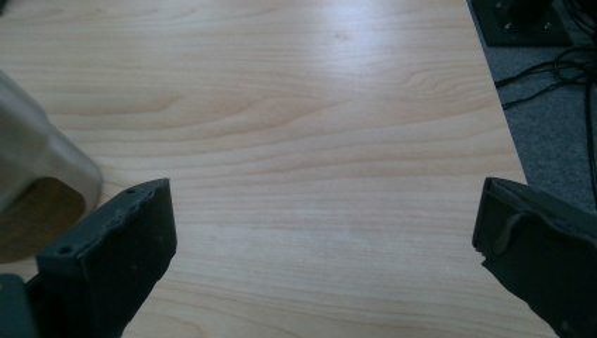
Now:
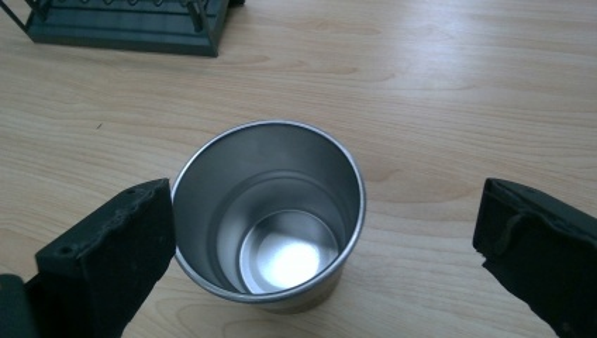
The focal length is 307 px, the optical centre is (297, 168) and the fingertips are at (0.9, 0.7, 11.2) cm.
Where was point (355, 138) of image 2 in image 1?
[142, 74]
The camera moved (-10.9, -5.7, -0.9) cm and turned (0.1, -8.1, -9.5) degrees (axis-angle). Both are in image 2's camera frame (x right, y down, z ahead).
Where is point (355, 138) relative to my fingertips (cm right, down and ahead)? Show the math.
Same point in image 1: (142, 74)
Lens distortion: small
Without the rotation = (142, 74) rotated by (-0.1, 8.1, 9.5) degrees = (209, 60)
Shift in x = 209 - 355 = -146 px
Pixels from centre = 209 - 297 = -88 px
Depth = (focal length * move right - pixels from centre * move ahead) / shift = (307 * (-10.9) - (-88) * (-0.9)) / (-146) = (-3346.3 - 79.2) / (-146) = -3425.5 / (-146) = 23.5 cm
Right of the camera = (x - centre x) * depth / focal length = (355 - 297) * 23.5 / 307 = 4.4 cm
Down from the camera = (y - centre y) * depth / focal length = (138 - 168) * 23.5 / 307 = -2.3 cm
Offset = (right, down, depth) - fingertips = (4.4, -2.3, 23.5) - (0.9, 0.7, 11.2) = (3.5, -3.0, 12.3) cm
Would the fingertips close on that exact spot? no
